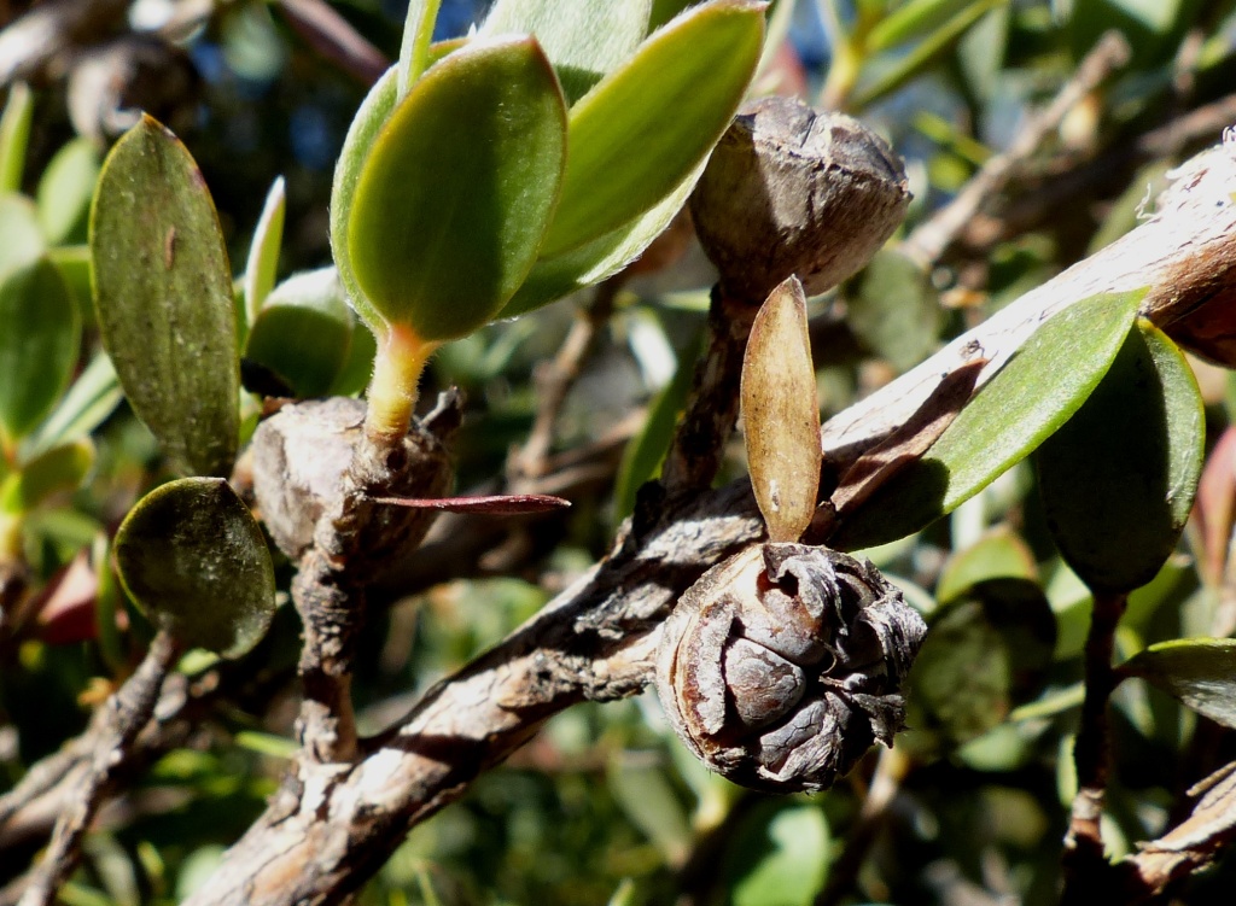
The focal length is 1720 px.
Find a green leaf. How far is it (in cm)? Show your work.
Pixel: (167, 297)
Edge pixels: (135, 127), (202, 472)
Apparent span = sqrt((202 - 135)^2 + (472 - 127)^2) = 351 px
Actual span: about 1.4 cm
Depth = focal length * actual span / apparent span = 1720 * 1.4 / 351 = 6.9 cm
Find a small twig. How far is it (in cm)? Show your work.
Pixel: (1091, 754)
Edge pixels: (1079, 902), (1106, 594)
Apparent span = sqrt((1106 - 1079)^2 + (902 - 594)^2) = 309 px
Actual span: about 1.4 cm
Depth = focal length * actual span / apparent span = 1720 * 1.4 / 309 = 7.8 cm
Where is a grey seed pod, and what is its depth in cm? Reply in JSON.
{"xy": [787, 665], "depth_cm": 5.9}
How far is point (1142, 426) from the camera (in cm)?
6.9
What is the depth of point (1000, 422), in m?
0.06
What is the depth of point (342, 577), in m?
0.07
